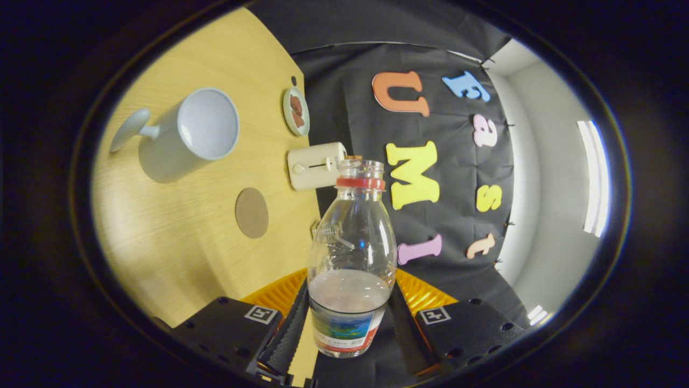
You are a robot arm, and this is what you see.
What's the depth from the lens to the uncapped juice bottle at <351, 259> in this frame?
about 9.4 cm
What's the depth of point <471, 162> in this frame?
about 85.5 cm
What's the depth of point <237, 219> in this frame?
about 25.3 cm
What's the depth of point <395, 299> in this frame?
about 9.4 cm
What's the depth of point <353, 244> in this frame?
about 9.5 cm
